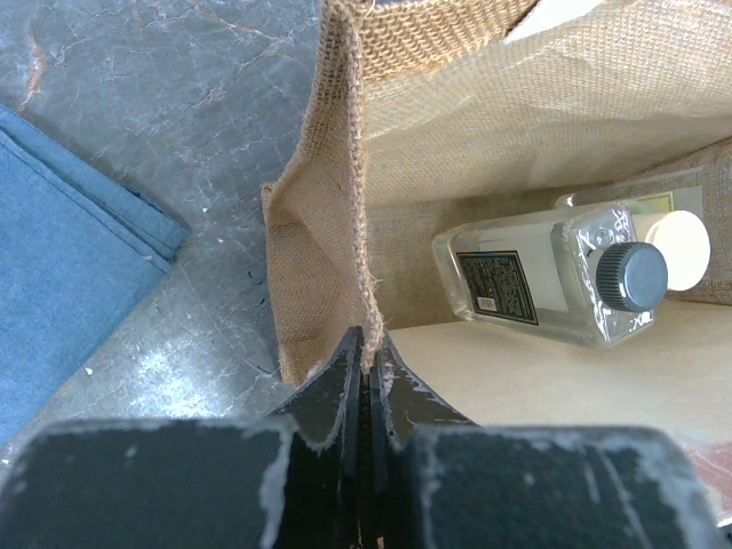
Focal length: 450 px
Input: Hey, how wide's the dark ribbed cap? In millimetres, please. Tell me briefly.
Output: Looks like 35 mm.
